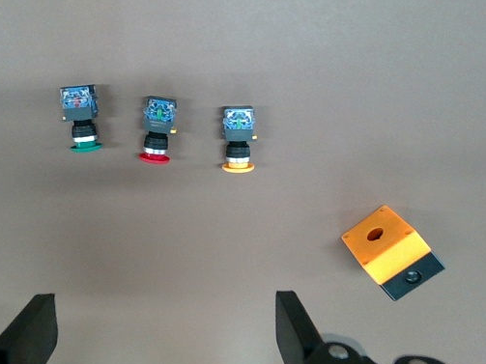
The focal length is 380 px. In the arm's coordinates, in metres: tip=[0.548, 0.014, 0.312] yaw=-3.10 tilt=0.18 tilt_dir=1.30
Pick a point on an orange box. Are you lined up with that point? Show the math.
Orange box: pixel (391, 252)
Spot straight below the gripper: (193, 139)
Gap right in the picture ≈ 0.229 m
Gap up in the picture ≈ -0.116 m
Picture right, in the arm's axes = (cos(yaw), sin(yaw)) = (cos(-3.10), sin(-3.10)) = (-0.999, -0.042)
Picture up, in the arm's axes = (-sin(yaw), cos(yaw)) = (0.042, -0.999)
Move = gap right · picture right + gap up · picture up = 0.229 · (-0.999, -0.042) + (-0.116) · (0.042, -0.999) = (-0.234, 0.106) m
Target = tip + move = (0.548, 0.014) + (-0.234, 0.106) = (0.314, 0.120) m
Length of the move = √((-0.234)² + 0.106²) = 0.257 m
Lined up (within 0.02 m)? 0.257 ≥ 0.02, so no
